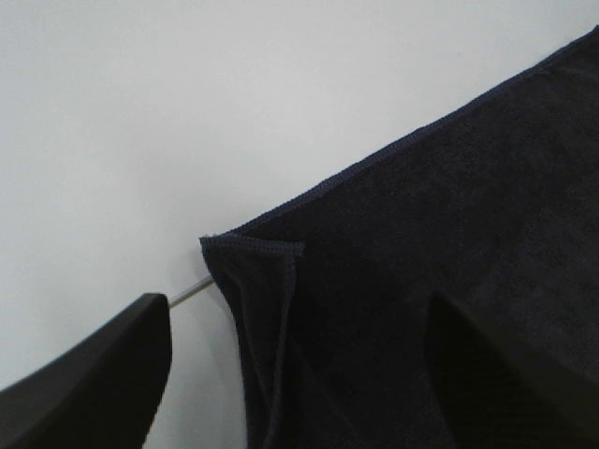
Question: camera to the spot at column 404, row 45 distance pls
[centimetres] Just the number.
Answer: 30.2

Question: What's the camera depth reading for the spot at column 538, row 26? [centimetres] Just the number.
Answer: 30.9

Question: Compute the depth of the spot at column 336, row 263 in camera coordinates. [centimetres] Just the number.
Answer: 22.1

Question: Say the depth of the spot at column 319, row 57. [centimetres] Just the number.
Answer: 29.8

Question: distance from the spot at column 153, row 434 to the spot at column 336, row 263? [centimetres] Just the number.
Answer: 10.6

